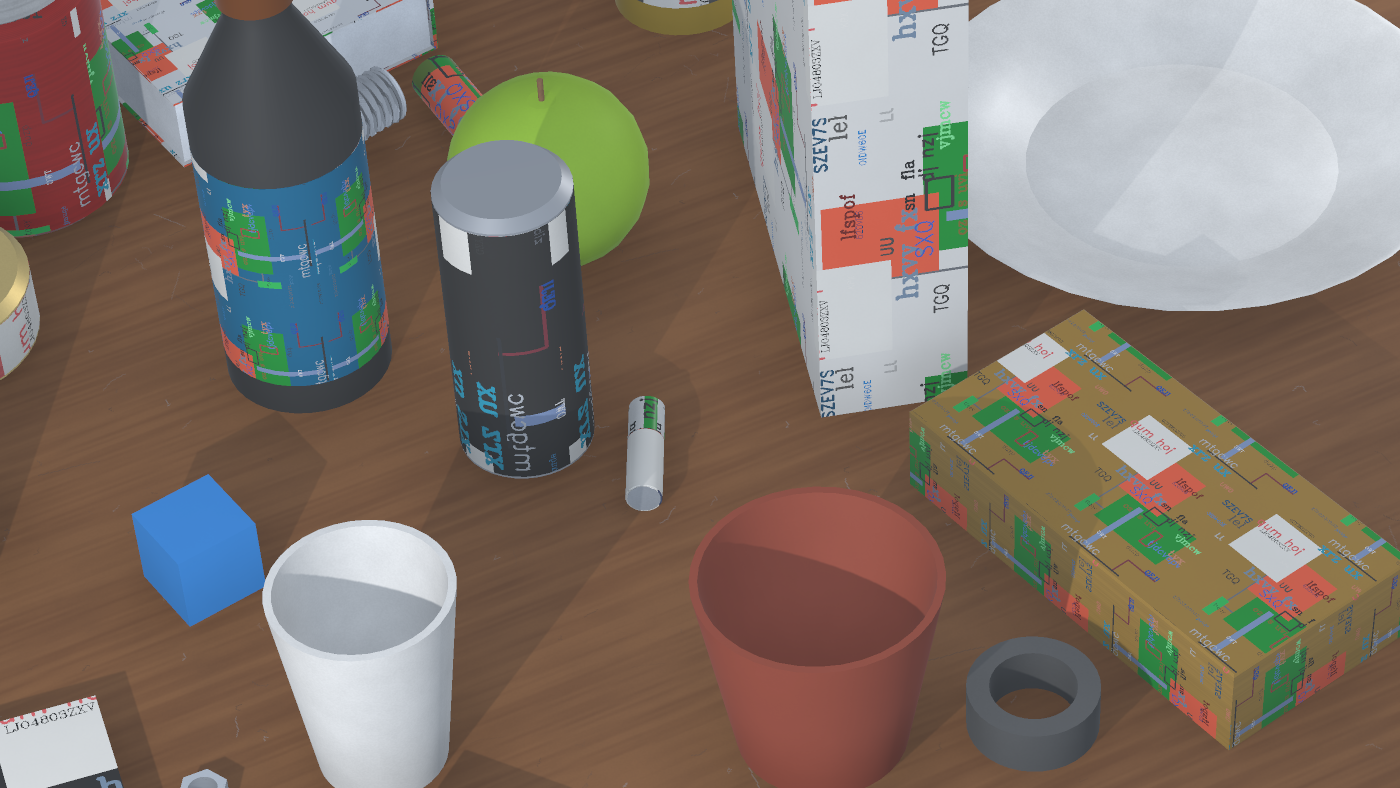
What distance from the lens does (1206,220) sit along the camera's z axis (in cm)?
165.1

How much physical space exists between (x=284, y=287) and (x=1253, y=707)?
40.5 centimetres

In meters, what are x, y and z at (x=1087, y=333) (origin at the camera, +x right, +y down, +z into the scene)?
(0.149, -0.023, 1.552)

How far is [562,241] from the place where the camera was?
1490mm

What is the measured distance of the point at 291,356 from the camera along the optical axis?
157.6 cm

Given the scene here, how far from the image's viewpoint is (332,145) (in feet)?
4.973

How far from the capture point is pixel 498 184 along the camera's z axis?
4.879 feet

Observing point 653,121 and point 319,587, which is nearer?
point 319,587

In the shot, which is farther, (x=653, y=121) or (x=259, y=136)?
(x=653, y=121)

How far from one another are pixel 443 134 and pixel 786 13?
0.261 metres

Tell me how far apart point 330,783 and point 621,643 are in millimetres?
123

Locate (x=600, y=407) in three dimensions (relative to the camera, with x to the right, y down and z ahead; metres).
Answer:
(-0.039, 0.005, 1.593)

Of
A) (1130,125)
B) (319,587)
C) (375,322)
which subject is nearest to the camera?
(319,587)

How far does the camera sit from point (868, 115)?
1.480 metres

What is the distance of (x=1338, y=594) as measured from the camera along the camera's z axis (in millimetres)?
1447

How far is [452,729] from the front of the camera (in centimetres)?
147.3

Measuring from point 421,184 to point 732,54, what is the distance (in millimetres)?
154
